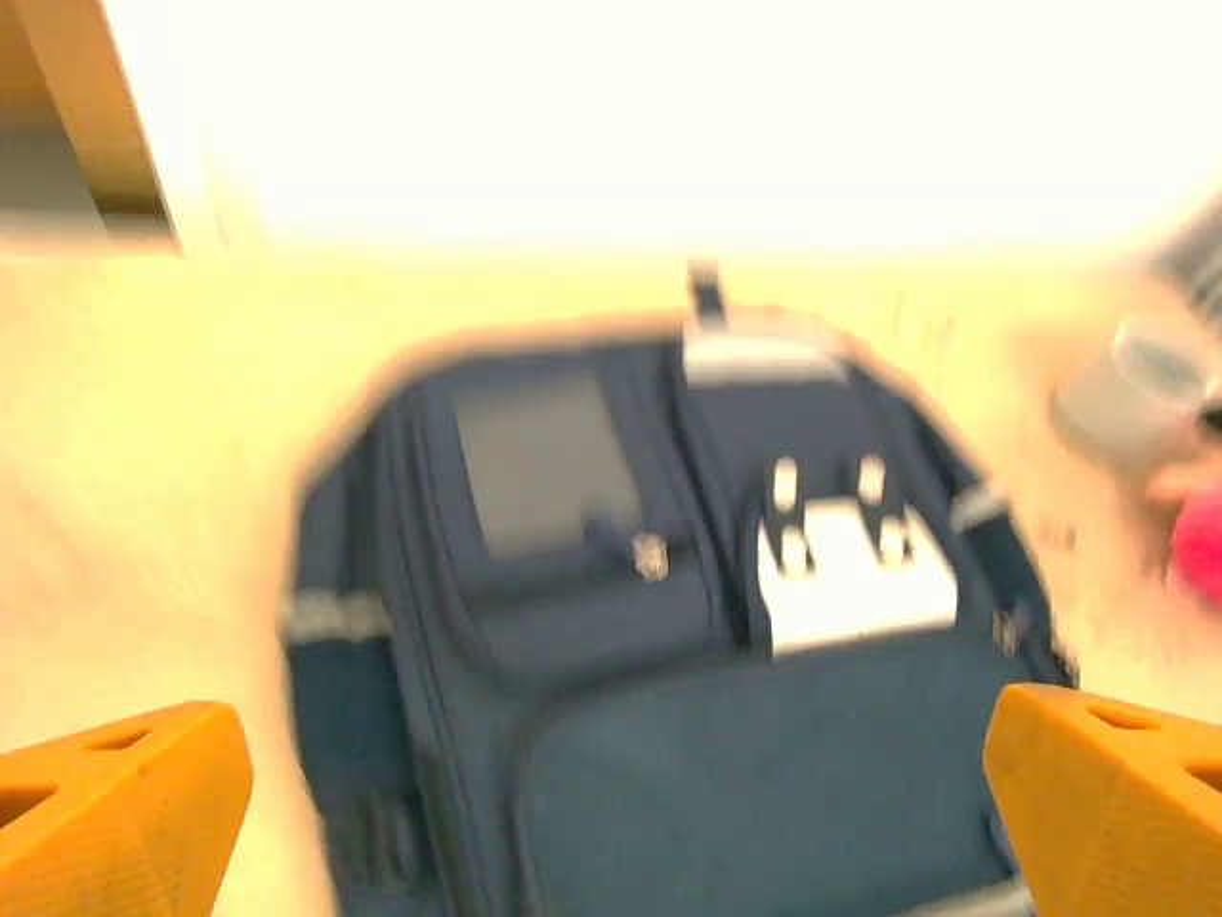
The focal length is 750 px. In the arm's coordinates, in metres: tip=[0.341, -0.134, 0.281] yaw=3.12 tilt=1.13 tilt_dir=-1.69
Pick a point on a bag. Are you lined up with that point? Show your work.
Bag: pixel (650, 726)
Going straight down, the gripper lands: below the image
Error right in the image ~ 0.059 m
Error up in the image ~ 0.066 m
Image right, in the arm's axes = (cos(yaw), sin(yaw)) = (cos(3.12), sin(3.12)) = (-1.000, 0.022)
Image up, in the arm's axes = (-sin(yaw), cos(yaw)) = (-0.022, -1.000)
Move = error right * image right + error up * image up = 0.059 * (-1.000, 0.022) + 0.066 * (-0.022, -1.000) = (-0.060, -0.065) m
Target = tip + move = (0.341, -0.134) + (-0.060, -0.065) = (0.281, -0.199) m
Length of the move = sqrt((-0.060)**2 + (-0.065)**2) = 0.088 m
Lined up (within 0.02 m)? 0.088 >= 0.02, so no
